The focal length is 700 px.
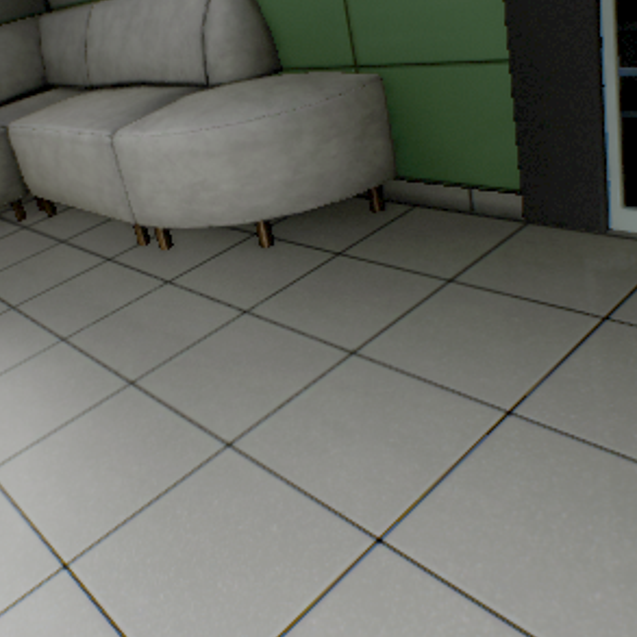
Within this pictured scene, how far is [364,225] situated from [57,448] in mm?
1587

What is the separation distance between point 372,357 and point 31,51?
139 inches

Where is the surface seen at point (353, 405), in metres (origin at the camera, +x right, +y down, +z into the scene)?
(0.08, 0.22, 1.98)

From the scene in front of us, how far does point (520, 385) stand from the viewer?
6.39 feet

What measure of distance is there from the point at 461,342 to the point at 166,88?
2162 mm

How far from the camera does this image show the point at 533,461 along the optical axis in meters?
1.72

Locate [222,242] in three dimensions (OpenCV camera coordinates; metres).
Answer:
(-0.44, -0.35, 3.11)

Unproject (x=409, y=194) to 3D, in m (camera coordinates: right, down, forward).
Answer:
(0.38, -0.56, 3.11)

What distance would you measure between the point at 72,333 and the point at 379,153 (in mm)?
1444

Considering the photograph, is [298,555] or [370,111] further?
[370,111]

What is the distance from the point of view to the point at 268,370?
2.18m

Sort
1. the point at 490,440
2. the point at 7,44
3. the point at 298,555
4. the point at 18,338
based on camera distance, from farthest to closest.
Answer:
the point at 7,44 > the point at 18,338 > the point at 490,440 > the point at 298,555

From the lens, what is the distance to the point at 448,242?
2.73 m

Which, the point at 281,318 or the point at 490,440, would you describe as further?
the point at 281,318

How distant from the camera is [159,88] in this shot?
137 inches

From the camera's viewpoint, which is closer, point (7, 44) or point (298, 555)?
point (298, 555)

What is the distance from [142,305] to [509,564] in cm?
167

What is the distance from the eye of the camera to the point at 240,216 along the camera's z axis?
112 inches

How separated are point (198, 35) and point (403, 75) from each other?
1.01 meters

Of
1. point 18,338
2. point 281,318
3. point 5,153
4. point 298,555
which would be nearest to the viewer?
point 298,555

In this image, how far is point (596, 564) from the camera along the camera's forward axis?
1.48 m

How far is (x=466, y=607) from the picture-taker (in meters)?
1.43

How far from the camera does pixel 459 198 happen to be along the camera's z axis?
2.94 m
